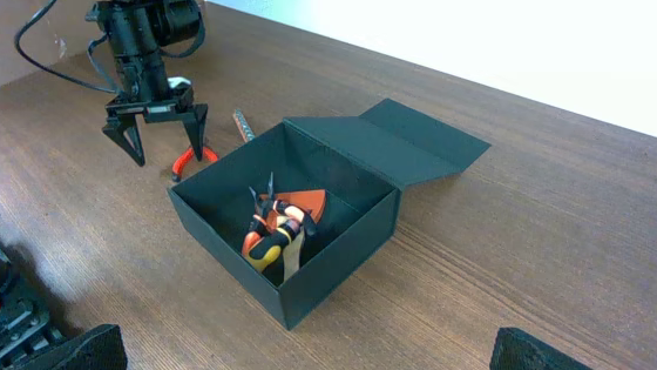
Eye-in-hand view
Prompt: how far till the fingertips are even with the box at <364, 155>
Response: 38.8 centimetres

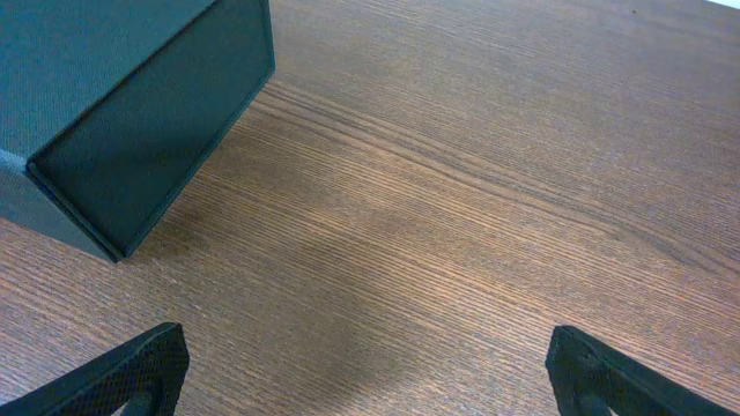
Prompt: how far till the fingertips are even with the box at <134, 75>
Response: 10.7 centimetres

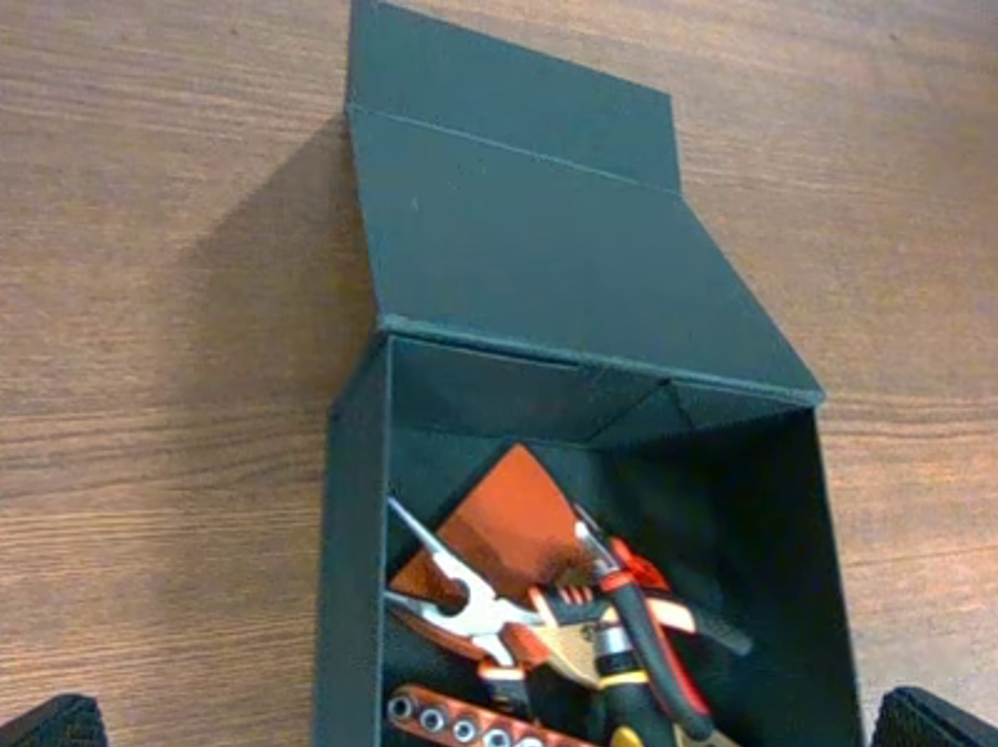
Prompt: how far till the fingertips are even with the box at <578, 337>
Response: 22.6 centimetres

